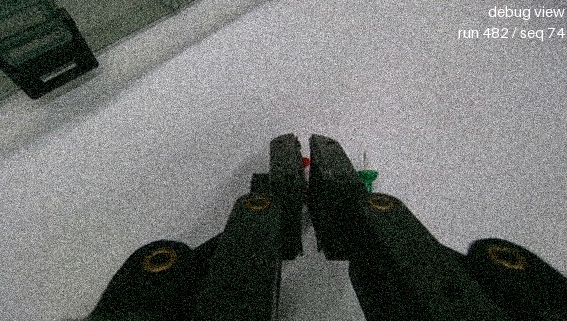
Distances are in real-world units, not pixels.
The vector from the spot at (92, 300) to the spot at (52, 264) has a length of 0.017 m.
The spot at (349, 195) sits 0.077 m from the camera.
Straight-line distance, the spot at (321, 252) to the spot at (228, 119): 0.062 m.
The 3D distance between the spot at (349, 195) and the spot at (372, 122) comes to 0.062 m.
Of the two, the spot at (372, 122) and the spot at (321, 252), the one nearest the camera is the spot at (321, 252).
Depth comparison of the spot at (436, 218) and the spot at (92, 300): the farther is the spot at (436, 218).
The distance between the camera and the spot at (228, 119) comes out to 0.117 m.
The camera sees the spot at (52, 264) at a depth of 0.086 m.
